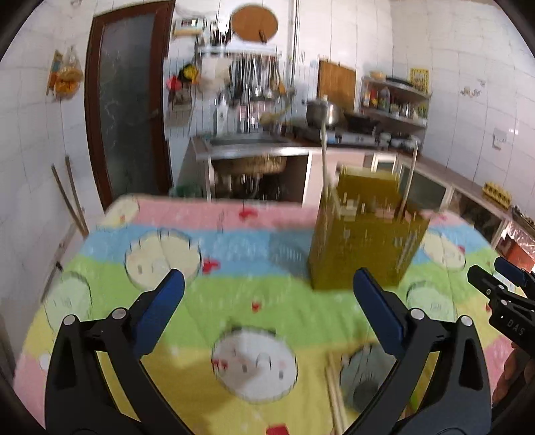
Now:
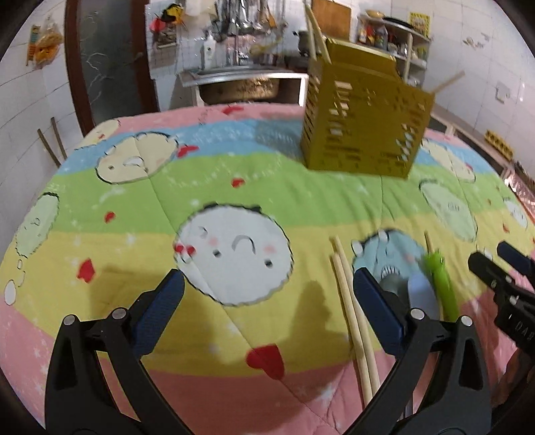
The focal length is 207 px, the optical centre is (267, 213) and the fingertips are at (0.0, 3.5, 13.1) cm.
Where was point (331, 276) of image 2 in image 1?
[324, 383]
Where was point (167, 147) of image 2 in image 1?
[191, 256]
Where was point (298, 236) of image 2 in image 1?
[302, 353]
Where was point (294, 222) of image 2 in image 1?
[299, 342]
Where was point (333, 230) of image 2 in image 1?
[328, 348]
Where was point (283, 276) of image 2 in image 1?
[290, 383]
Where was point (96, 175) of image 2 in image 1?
[126, 274]
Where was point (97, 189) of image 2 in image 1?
[129, 292]
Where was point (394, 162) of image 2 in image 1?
[387, 276]
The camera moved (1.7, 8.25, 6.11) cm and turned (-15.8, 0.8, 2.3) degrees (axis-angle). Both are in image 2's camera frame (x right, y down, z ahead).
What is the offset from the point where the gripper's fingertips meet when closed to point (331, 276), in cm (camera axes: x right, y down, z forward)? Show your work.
Match in image 1: (324, 383)
Lens distortion: too large to triangulate
Estimated depth: about 14.5 cm
Right of the camera: about 4.8 cm
Down from the camera: about 4.8 cm
Offset = (right, down, depth) - fingertips = (4.8, 4.8, 14.5) - (0.0, 3.5, 13.1) = (4.8, 1.3, 1.4) cm
Would closing now pinch that exact spot? maybe
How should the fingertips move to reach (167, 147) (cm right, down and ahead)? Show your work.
Match in image 1: (191, 256)
Lens distortion: too large to triangulate
Estimated depth: about 26.4 cm
Right of the camera: about -14.5 cm
Down from the camera: about -9.5 cm
Offset = (right, down, depth) - fingertips = (-14.5, -9.5, 26.4) - (0.0, 3.5, 13.1) = (-14.5, -13.0, 13.3) cm
Would closing now pinch that exact spot? no
